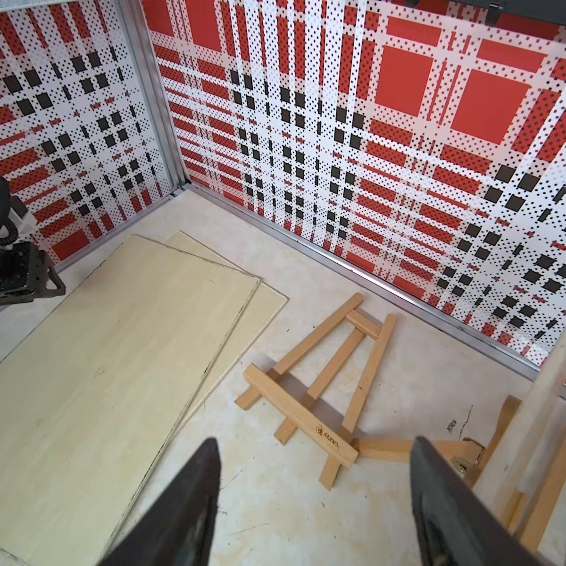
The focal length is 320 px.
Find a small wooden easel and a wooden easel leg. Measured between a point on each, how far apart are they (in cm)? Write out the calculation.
Small wooden easel: at (333, 443), depth ≈ 41.5 cm
Wooden easel leg: at (248, 397), depth ≈ 48.2 cm
Difference in the image plane ≈ 12.8 cm
Depth difference = 48.2 − 41.5 = 6.7 cm
Straight-line distance = √(difference in the image plane² + depth difference²) = √(12.8² + 6.7²) = 14.4 cm
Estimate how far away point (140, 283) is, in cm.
60.4
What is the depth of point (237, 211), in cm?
79.3
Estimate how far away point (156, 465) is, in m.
0.428
